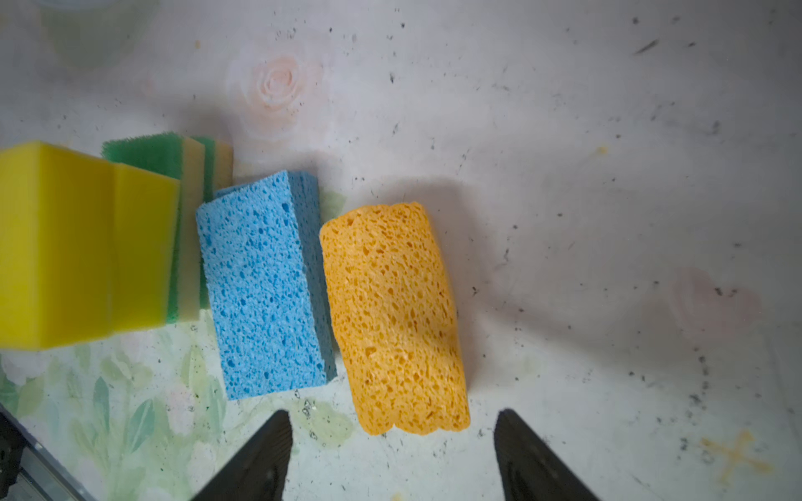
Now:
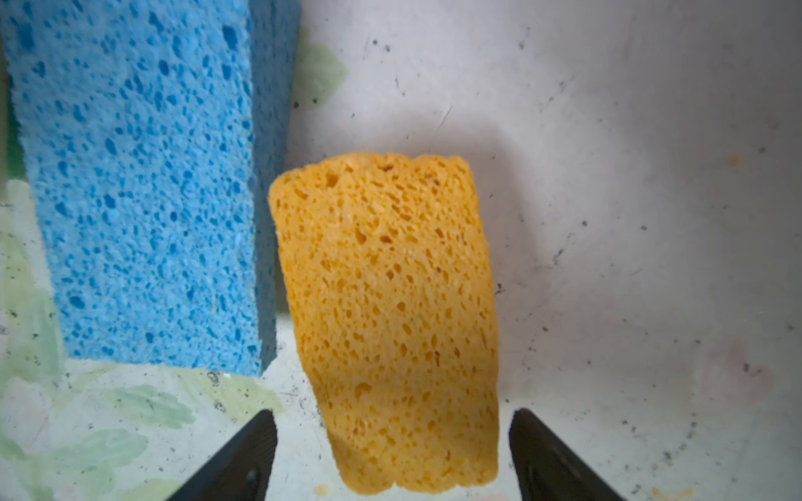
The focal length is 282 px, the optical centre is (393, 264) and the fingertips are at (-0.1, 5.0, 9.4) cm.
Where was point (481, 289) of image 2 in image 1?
[438, 277]
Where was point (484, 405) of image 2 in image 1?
[451, 361]
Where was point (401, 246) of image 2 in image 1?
[388, 254]
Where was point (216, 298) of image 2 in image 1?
[297, 339]
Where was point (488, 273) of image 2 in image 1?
[441, 267]
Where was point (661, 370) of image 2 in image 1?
[637, 317]
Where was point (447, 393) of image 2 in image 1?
[424, 352]
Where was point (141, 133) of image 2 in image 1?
[254, 263]
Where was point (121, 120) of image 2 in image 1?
[245, 260]
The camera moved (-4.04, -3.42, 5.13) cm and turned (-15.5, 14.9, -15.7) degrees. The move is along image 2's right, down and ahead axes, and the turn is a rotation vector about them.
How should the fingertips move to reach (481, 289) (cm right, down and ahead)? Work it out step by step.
In image 1: (438, 277)
Lens distortion: small
With the camera's turn undone = (438, 277) rotated by (15.5, -14.9, 15.7) degrees = (370, 202)
Disparity in x = 370 - 481 = -111 px
Pixels from centre = 370 - 393 = -23 px
Depth = (focal length · move right - pixels from centre · move ahead) / disparity = (282 · (-4.04) - (-23) · 5.13) / (-111) = (-1139.28 - (-117.99)) / (-111) = -1021.29 / (-111) = 9.2 cm
Right of the camera = (x - centre x) · depth / focal length = (481 - 393) · 9.2 / 282 = 2.9 cm
Down from the camera = (y - centre y) · depth / focal length = (289 - 264) · 9.2 / 282 = 0.8 cm
From the fingertips = (right, down, depth) - fingertips = (2.9, 0.8, 9.2) - (-0.1, 5.0, 9.4) = (3.0, -4.2, -0.2) cm
Between the fingers? no
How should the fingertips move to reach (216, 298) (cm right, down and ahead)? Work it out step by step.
In image 1: (297, 339)
Lens distortion: small, but non-square pixels can throw off triangulation
Depth ≈ 9.6 cm
Right of the camera = (x - centre x) · depth / focal length = (216 - 393) · 9.6 / 282 = -6.0 cm
Down from the camera = (y - centre y) · depth / focal length = (298 - 264) · 9.6 / 282 = 1.2 cm
From the fingertips = (right, down, depth) - fingertips = (-6.0, 1.2, 9.6) - (-0.1, 5.0, 9.4) = (-5.9, -3.8, 0.2) cm
Between the fingers? no
